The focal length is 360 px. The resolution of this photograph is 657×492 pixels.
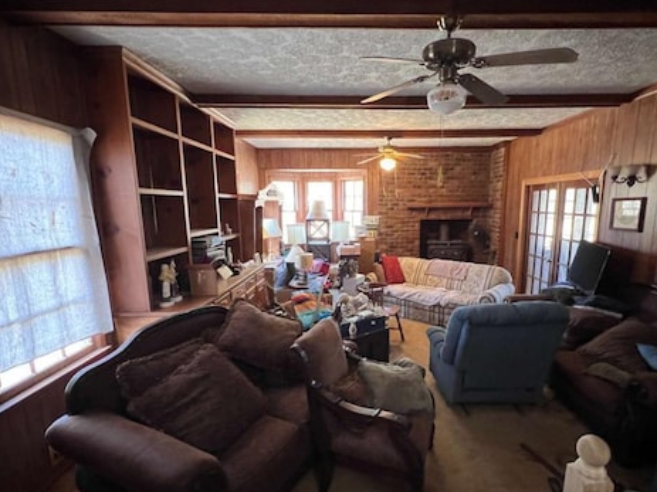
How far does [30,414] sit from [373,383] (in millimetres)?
1860

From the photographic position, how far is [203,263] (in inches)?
133

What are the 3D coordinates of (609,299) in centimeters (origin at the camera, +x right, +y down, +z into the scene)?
(267, 52, 314)

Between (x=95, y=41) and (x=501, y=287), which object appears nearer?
(x=95, y=41)

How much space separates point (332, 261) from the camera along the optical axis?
618 cm

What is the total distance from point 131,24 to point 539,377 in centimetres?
344

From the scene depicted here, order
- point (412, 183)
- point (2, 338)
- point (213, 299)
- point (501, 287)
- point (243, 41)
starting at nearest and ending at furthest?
point (2, 338)
point (243, 41)
point (213, 299)
point (501, 287)
point (412, 183)

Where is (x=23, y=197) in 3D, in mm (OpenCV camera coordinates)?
(-1564, -234, 2031)

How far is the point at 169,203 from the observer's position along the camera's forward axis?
334cm

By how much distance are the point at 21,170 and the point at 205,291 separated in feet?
4.98

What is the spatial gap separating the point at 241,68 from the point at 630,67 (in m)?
2.93

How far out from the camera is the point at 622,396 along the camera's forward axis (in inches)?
77.6

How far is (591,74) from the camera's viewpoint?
2.78 meters

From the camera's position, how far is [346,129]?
494 centimetres

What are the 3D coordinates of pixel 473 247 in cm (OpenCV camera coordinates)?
(279, 5, 664)

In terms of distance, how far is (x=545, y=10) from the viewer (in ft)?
5.81

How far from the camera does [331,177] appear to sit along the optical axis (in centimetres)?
702

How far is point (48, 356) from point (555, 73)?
399 centimetres

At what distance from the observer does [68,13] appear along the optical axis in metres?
1.97

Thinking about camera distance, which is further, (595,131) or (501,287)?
(501,287)

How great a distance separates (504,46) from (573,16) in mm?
569

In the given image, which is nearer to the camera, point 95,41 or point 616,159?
point 95,41

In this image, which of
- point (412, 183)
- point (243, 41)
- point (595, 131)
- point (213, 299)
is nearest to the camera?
point (243, 41)
